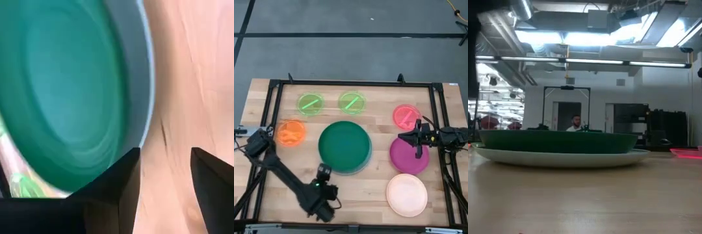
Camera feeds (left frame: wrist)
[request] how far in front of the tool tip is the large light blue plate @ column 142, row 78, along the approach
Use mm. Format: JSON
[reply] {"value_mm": 73}
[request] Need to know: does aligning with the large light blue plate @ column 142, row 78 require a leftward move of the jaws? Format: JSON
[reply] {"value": true}
